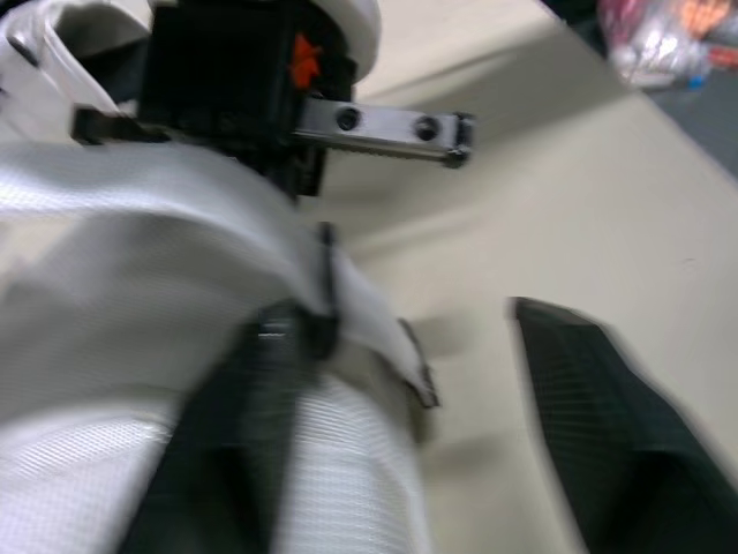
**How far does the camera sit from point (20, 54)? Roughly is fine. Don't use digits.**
twenty-four centimetres

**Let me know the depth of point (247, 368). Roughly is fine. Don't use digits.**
seven centimetres

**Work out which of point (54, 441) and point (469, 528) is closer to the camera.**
point (54, 441)

